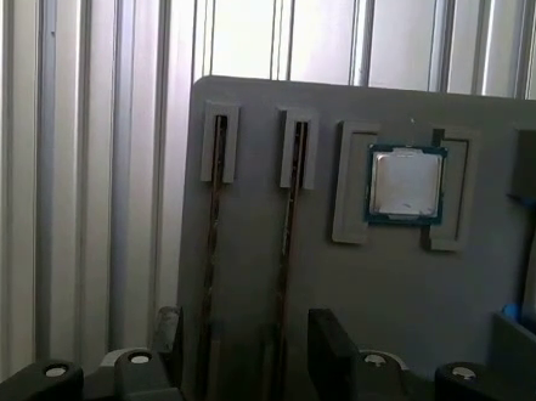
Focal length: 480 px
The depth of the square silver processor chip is 222 mm.
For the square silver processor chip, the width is 33 mm.
